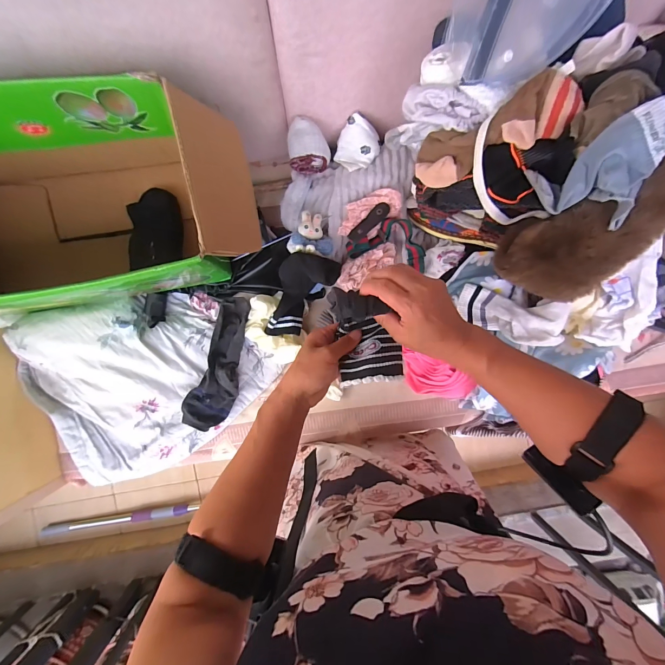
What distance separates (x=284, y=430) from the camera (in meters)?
0.321

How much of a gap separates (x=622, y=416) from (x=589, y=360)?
0.281 metres

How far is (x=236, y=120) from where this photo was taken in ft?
1.824

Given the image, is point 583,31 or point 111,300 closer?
point 583,31

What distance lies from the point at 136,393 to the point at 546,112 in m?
0.811

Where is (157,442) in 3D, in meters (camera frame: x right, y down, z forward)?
(-0.365, 0.229, 0.663)

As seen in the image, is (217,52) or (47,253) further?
(47,253)

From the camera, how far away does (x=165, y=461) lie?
67.0 centimetres

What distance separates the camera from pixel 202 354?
0.652 meters

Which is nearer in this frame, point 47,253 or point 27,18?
point 27,18

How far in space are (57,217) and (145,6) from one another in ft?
1.266

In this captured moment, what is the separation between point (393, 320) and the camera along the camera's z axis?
342mm

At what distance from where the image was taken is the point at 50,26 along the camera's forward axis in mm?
389

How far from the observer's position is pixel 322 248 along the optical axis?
59.2 centimetres

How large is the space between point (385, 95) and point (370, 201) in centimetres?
17.4

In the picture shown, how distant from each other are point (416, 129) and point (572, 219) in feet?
0.827

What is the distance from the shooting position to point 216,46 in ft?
1.460

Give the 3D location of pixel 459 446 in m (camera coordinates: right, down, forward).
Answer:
(0.460, 0.413, 1.150)

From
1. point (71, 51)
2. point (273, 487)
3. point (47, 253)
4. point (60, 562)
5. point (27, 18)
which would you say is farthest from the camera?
point (60, 562)

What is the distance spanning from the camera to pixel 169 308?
653mm

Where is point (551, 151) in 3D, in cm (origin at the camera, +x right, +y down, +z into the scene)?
(28.5, -23.5, 41.3)

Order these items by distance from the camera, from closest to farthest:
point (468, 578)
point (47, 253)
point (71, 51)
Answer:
point (468, 578)
point (71, 51)
point (47, 253)

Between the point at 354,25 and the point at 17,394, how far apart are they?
0.863 meters
